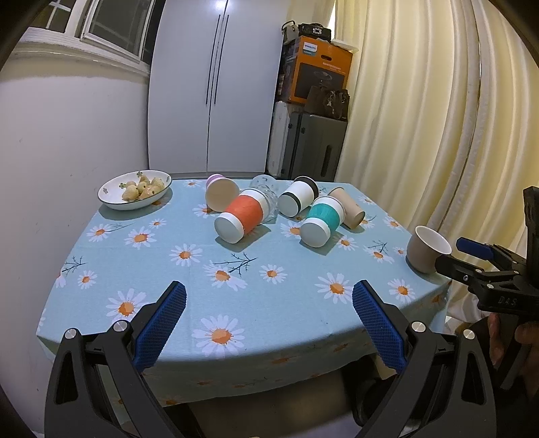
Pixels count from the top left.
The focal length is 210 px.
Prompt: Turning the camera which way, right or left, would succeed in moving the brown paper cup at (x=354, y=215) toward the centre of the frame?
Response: right

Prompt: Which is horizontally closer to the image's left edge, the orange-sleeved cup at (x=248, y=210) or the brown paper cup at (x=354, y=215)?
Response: the orange-sleeved cup

